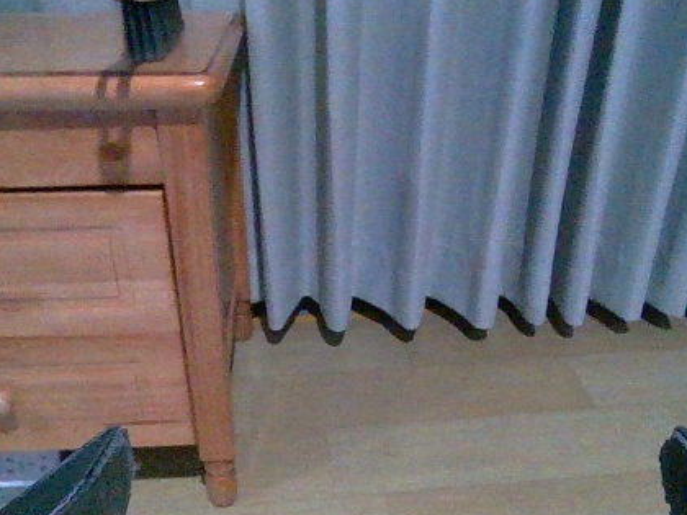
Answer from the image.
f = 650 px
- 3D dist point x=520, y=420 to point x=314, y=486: 33cm
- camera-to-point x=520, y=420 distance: 95cm
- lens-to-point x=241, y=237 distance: 96cm
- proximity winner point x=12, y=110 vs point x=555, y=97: point x=12, y=110
